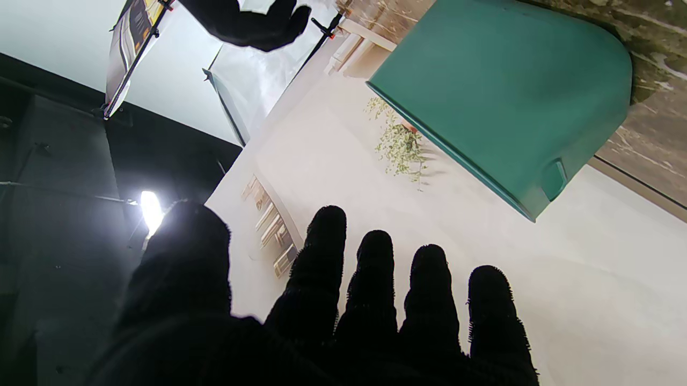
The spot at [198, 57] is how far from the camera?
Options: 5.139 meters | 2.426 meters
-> 2.426 meters
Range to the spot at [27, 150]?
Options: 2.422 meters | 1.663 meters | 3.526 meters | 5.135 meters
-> 2.422 meters
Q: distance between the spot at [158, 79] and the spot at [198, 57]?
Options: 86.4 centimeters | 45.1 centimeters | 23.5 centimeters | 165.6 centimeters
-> 45.1 centimeters
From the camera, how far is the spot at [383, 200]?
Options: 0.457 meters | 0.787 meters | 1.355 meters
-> 0.787 meters
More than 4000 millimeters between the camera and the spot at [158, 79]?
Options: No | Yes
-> No
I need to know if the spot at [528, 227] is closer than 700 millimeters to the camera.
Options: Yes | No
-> Yes
